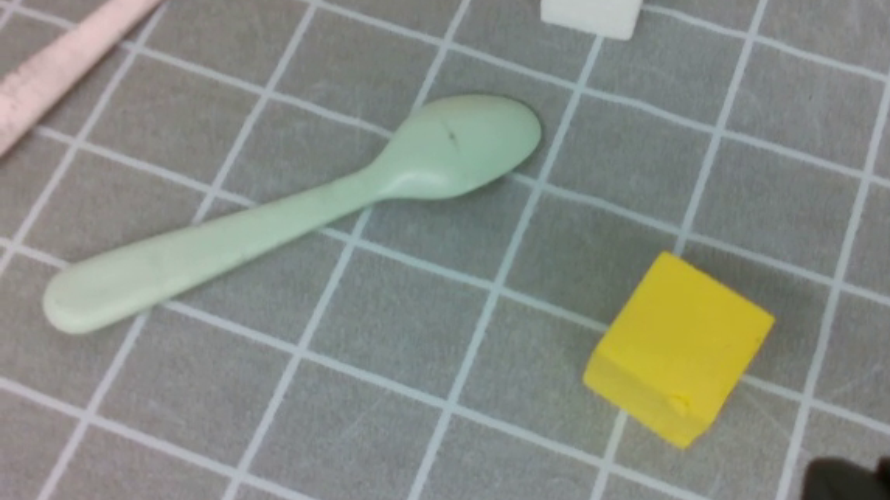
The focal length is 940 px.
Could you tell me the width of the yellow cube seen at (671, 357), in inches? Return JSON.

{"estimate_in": 1.3}

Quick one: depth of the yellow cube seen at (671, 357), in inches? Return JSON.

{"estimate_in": 9.7}

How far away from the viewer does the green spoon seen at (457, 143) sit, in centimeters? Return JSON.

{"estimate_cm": 29.3}

